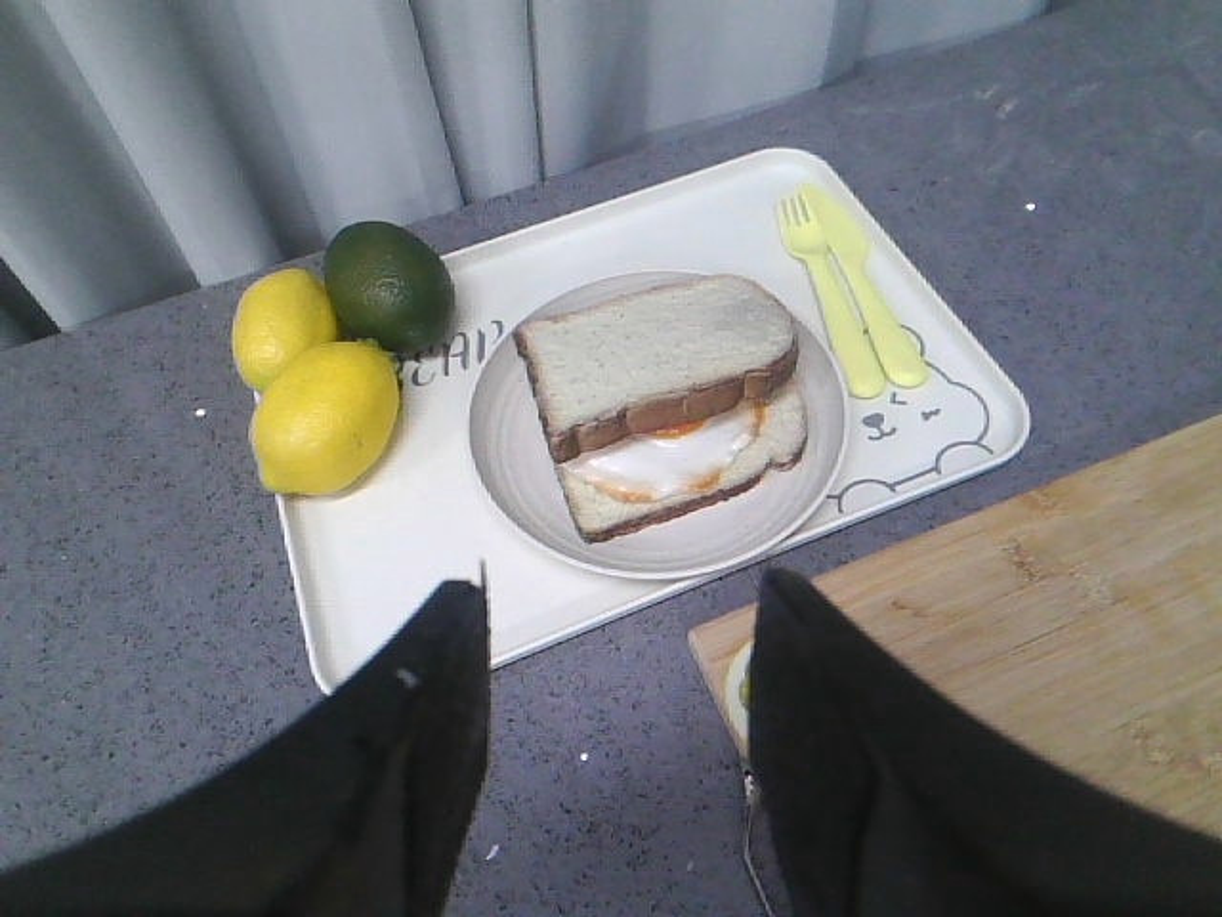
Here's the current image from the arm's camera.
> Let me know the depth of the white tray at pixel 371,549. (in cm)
approximately 47.7 cm
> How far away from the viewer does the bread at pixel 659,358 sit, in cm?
approximately 47.2 cm
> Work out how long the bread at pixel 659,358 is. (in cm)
approximately 13.9 cm
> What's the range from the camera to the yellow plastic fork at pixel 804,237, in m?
approximately 0.579 m
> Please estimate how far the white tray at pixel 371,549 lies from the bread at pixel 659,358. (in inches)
approximately 6.9 in
